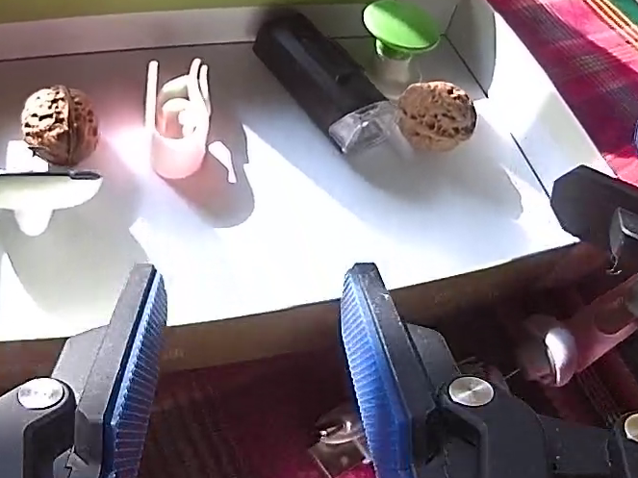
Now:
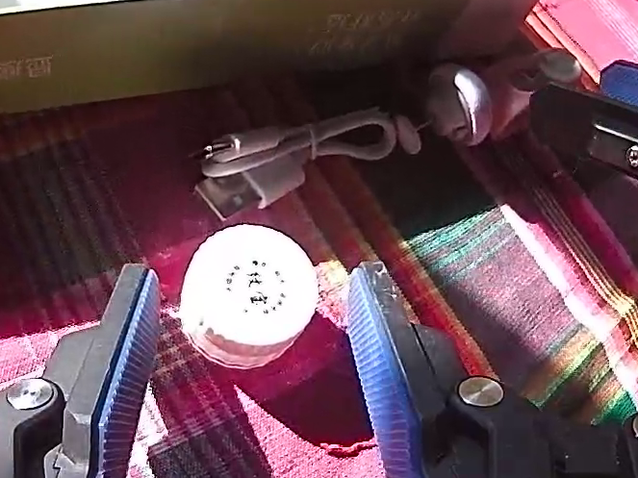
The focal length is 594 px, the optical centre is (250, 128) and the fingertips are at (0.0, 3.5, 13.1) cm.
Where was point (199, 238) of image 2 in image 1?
out of view
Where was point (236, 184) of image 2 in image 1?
[345, 447]
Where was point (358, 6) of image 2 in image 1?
[460, 285]
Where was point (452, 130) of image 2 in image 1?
[539, 376]
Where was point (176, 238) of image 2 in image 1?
out of view
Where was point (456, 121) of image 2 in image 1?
[543, 370]
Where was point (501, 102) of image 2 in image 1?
[586, 347]
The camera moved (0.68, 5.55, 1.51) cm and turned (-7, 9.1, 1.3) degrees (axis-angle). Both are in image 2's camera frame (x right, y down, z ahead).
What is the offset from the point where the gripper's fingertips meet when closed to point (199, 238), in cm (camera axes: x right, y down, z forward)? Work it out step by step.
Same point in image 1: out of view, so can't triangulate
Depth ≈ 13.9 cm
Right of the camera = (x − centre x) × depth ÷ focal length = (199 − 250) × 13.9 ÷ 594 = -1.2 cm
Down from the camera = (y − centre y) × depth ÷ focal length = (238 − 128) × 13.9 ÷ 594 = 2.6 cm
From the fingertips = (right, down, depth) − fingertips = (-1.2, 2.6, 13.9) − (0.0, 3.5, 13.1) = (-1.2, -0.9, 0.8) cm
Between the fingers? maybe
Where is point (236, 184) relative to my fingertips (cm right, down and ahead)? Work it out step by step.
Same point in image 1: (345, 447)
Lens distortion: too large to triangulate
Depth ≈ 14.2 cm
Right of the camera = (x − centre x) × depth ÷ focal length = (236 − 250) × 14.2 ÷ 594 = -0.3 cm
Down from the camera = (y − centre y) × depth ÷ focal length = (184 − 128) × 14.2 ÷ 594 = 1.3 cm
From the fingertips = (right, down, depth) − fingertips = (-0.3, 1.3, 14.2) − (0.0, 3.5, 13.1) = (-0.3, -2.2, 1.1) cm
Between the fingers? no
